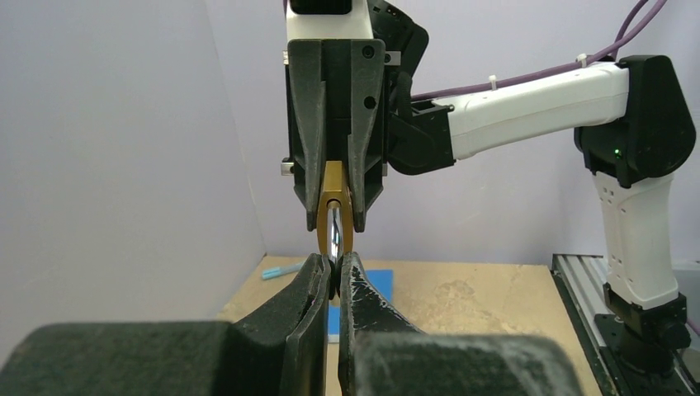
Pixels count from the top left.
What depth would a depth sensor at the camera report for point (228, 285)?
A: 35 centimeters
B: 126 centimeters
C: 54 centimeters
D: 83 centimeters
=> D: 83 centimeters
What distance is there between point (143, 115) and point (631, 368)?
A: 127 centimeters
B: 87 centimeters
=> B: 87 centimeters
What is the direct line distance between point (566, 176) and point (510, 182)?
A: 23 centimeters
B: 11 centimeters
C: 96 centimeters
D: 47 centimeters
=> B: 11 centimeters
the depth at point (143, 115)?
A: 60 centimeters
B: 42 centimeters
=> A: 60 centimeters
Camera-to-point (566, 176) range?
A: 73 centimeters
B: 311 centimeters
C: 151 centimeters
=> A: 73 centimeters
